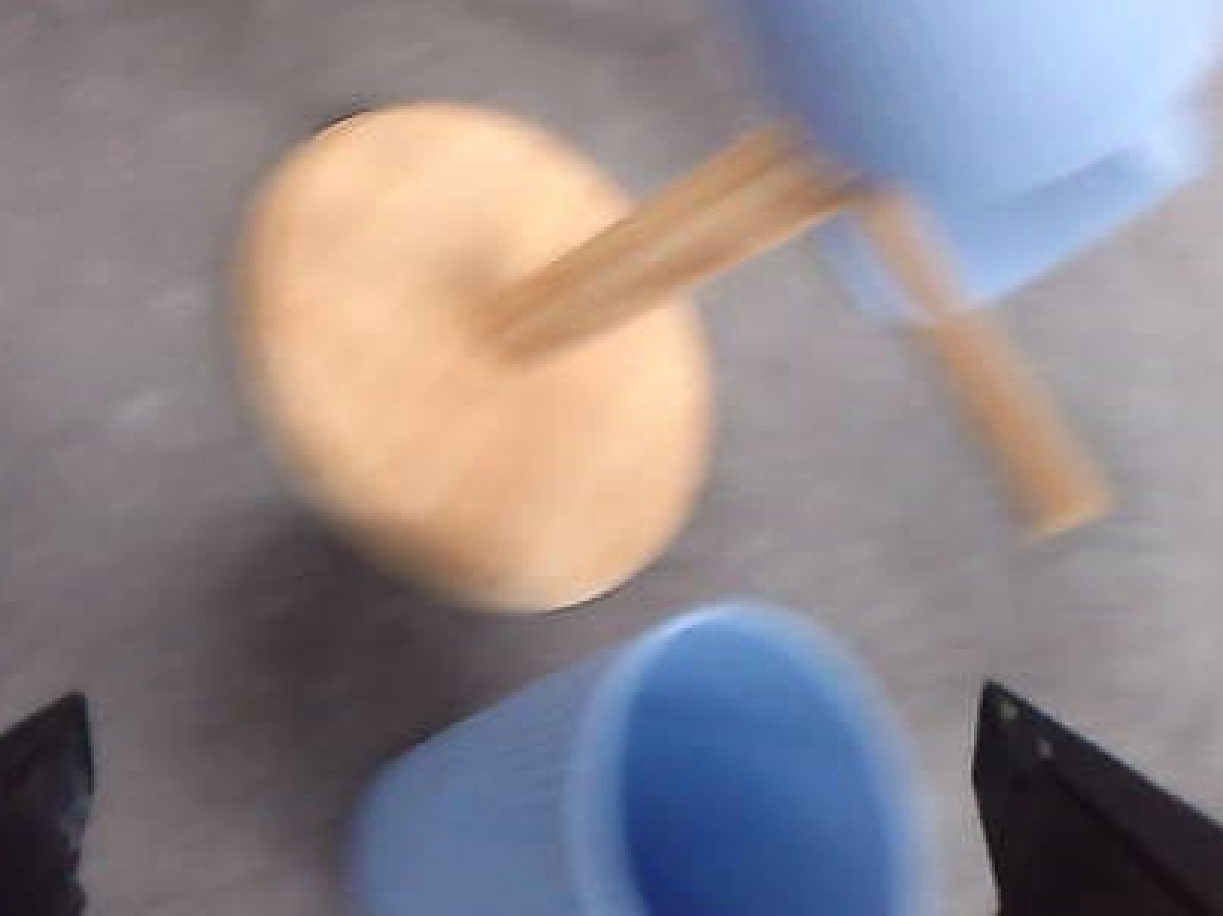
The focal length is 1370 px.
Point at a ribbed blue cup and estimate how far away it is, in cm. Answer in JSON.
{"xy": [514, 844], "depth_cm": 25.4}
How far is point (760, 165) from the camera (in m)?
0.296
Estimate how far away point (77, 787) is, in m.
0.119
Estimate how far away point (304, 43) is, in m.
0.401
